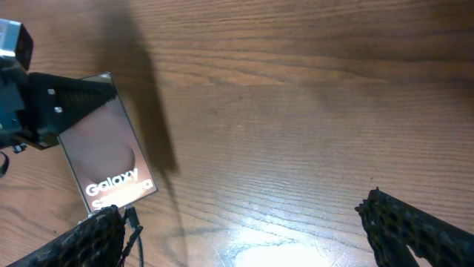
Q1. Horizontal alignment with the phone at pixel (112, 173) requires moving which way, left or right?
A1. left

Q2. Camera distance of the phone? Roughly is fine.
A2. ~28 cm

